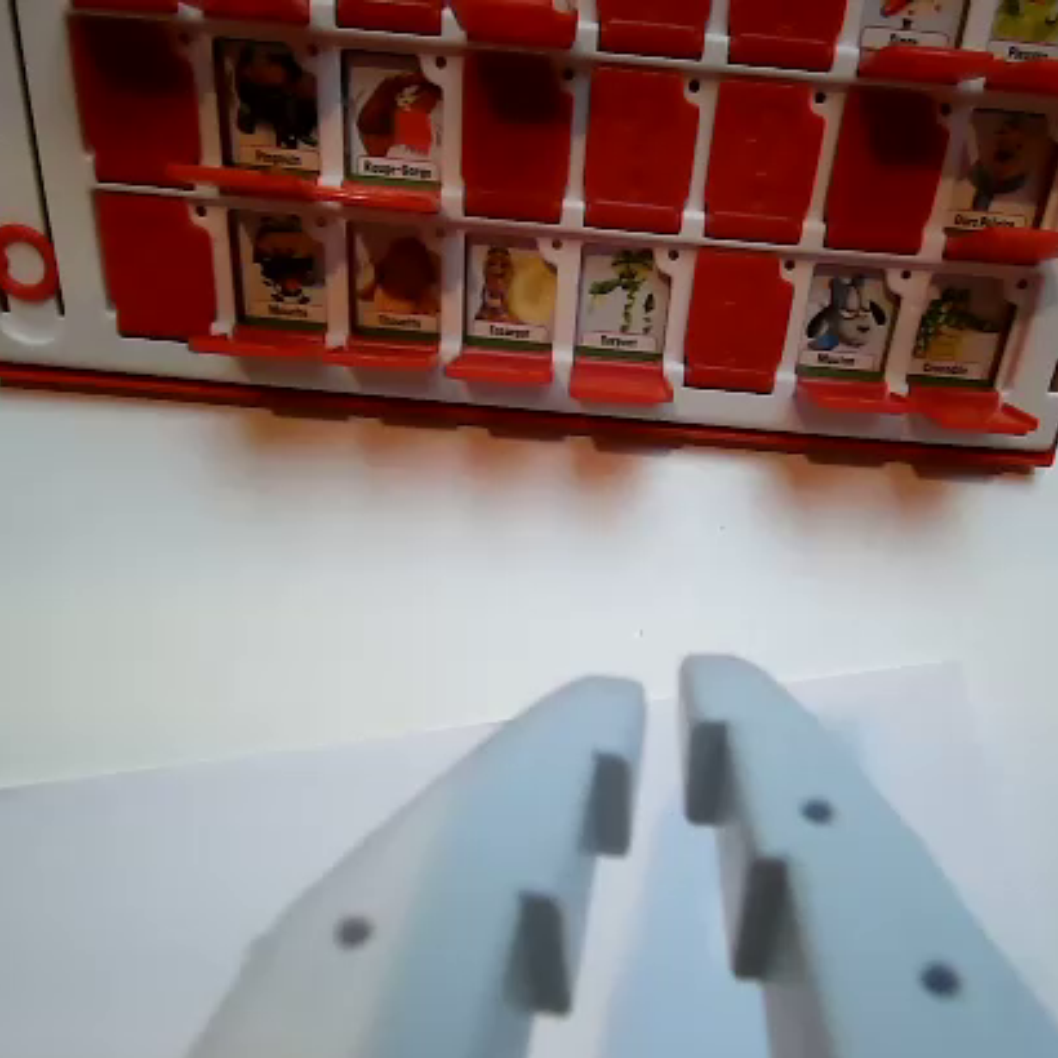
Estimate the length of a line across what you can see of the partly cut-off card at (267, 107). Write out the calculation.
Physical size ~ 2.4 cm
Endpoints: (222, 109), (315, 105)
Apparent size = sqrt((315 - 222)**2 + (109 - 105)**2) = 93 px
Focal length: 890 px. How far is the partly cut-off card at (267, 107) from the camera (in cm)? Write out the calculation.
Depth = focal length * physical size / apparent size = 890 * 2.4 / 93 = 23.0 cm
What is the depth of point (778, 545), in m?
0.257
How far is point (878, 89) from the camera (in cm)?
22.0
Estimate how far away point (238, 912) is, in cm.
20.6
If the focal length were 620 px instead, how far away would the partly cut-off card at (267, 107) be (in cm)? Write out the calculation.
Depth = focal length * physical size / apparent size = 620 * 2.4 / 93 = 16.0 cm
